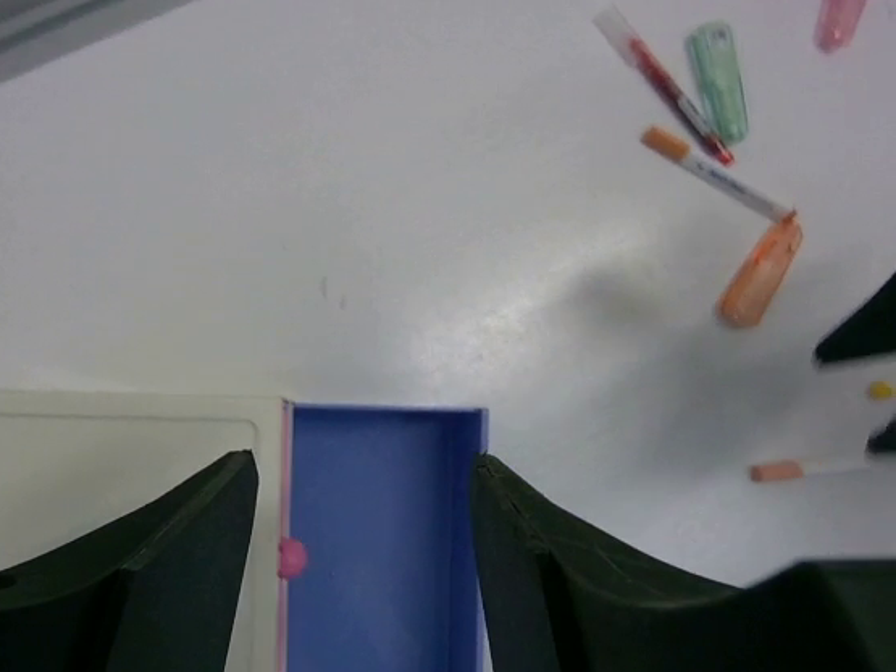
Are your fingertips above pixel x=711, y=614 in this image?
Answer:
Yes
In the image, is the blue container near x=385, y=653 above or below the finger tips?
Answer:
Below
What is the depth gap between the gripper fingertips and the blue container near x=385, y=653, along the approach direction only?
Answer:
53mm
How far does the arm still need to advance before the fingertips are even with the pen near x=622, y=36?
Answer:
402mm
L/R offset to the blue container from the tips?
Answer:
Right by 7mm
